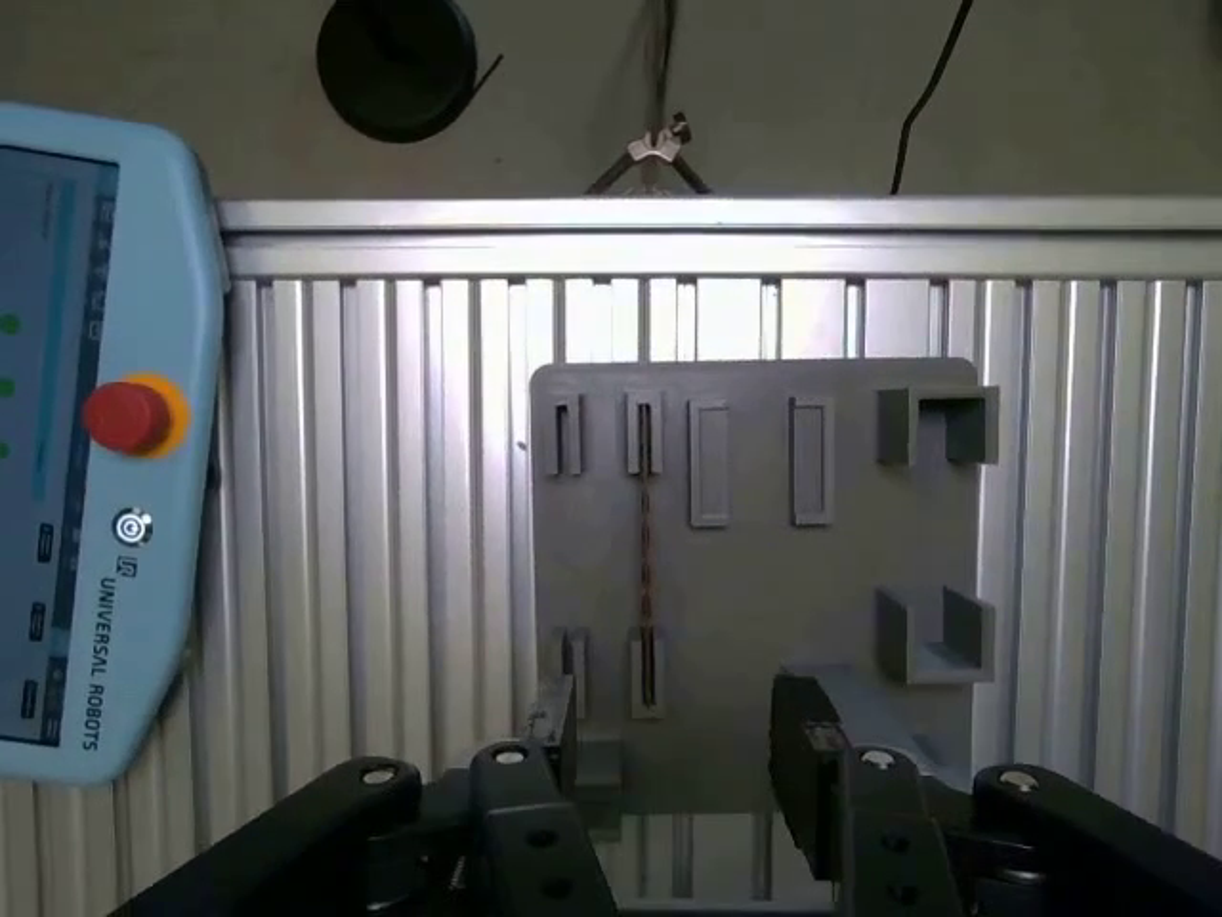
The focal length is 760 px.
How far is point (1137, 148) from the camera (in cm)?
112.9
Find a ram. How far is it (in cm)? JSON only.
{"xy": [646, 554], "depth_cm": 35.1}
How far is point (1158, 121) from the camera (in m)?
1.125
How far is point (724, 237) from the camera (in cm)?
35.2
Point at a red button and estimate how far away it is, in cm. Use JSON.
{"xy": [130, 419], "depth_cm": 30.7}
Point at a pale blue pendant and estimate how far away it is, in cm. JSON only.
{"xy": [79, 633], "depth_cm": 33.2}
